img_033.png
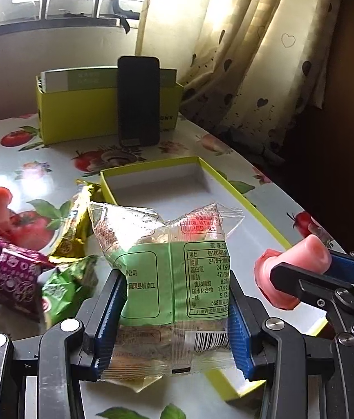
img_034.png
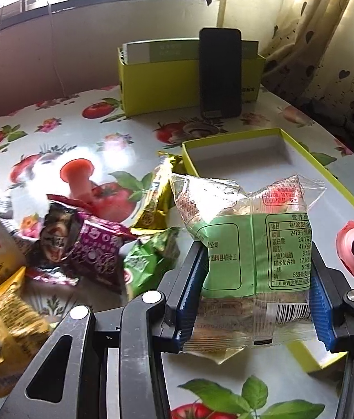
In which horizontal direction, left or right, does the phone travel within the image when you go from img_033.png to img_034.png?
right
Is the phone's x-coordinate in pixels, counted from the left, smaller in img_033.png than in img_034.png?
yes
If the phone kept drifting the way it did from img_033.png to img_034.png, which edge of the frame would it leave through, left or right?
right
